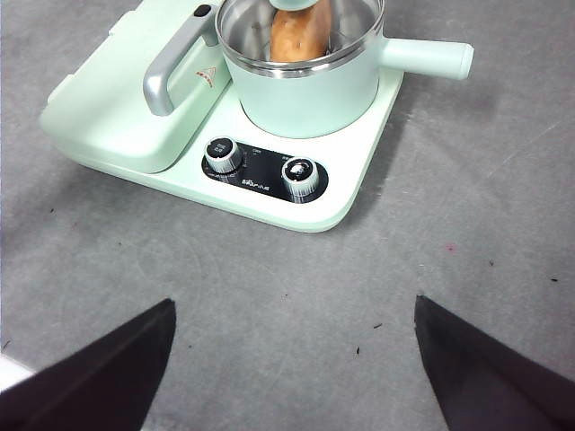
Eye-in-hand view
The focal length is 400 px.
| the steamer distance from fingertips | 28 cm |
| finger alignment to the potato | left: 0 cm and up: 9 cm |
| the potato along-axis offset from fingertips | 31 cm |
